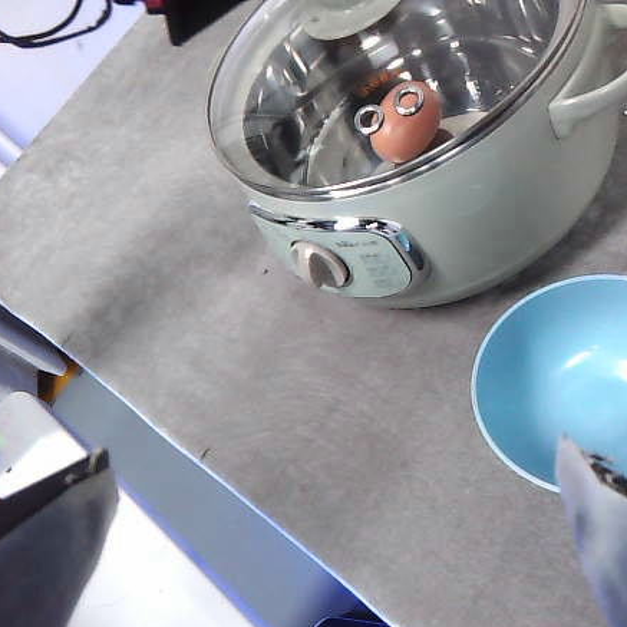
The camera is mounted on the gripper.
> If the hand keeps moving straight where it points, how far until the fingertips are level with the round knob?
26.2 centimetres
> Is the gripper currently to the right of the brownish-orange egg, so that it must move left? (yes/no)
no
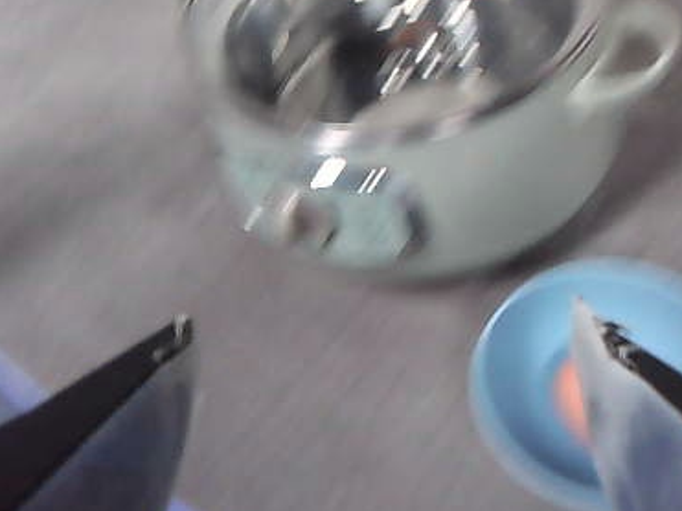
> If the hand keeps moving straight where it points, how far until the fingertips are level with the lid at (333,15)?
43.2 centimetres
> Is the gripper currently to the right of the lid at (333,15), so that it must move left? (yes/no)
yes
